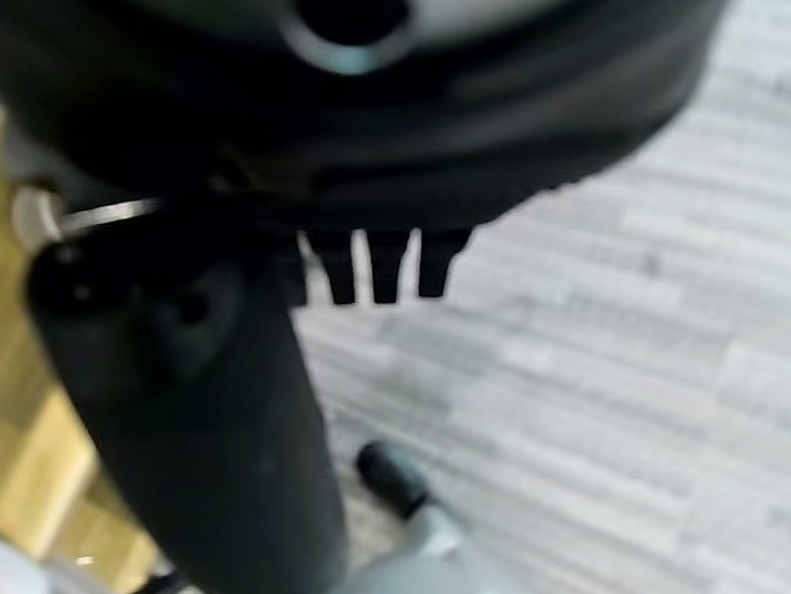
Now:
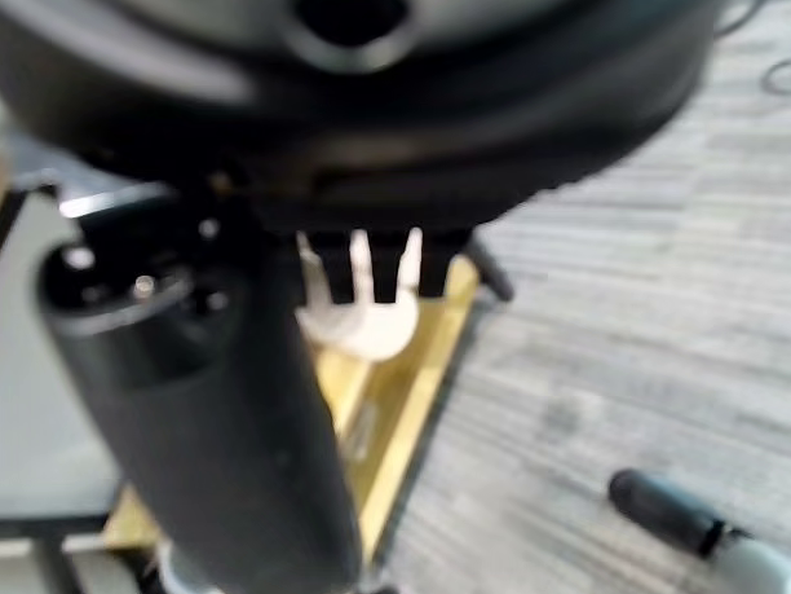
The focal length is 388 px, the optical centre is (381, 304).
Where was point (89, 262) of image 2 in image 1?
on the gripper
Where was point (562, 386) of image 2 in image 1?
[390, 348]
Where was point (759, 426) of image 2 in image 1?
[537, 379]
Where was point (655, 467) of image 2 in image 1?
[460, 418]
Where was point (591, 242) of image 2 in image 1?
hidden
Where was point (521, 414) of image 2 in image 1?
[350, 377]
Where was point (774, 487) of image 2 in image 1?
[546, 428]
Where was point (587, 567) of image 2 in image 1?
[400, 515]
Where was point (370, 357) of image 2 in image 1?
hidden
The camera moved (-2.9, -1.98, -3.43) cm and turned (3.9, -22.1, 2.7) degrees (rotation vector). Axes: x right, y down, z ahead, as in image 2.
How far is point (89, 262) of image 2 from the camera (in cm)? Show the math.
Same point in image 1: it moves with the camera, so can't triangulate
Depth by eye ≈ 6.6 cm
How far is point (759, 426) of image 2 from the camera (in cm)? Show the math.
Same point in image 1: (537, 379)
Lens distortion: small
Corrected for the turn = (537, 379) rotated by (-3.9, 22.1, -2.7) degrees = (767, 420)
Shift in x = 767 - 759 = 8 px, too small to triangulate
Depth by eye ≈ 44.7 cm
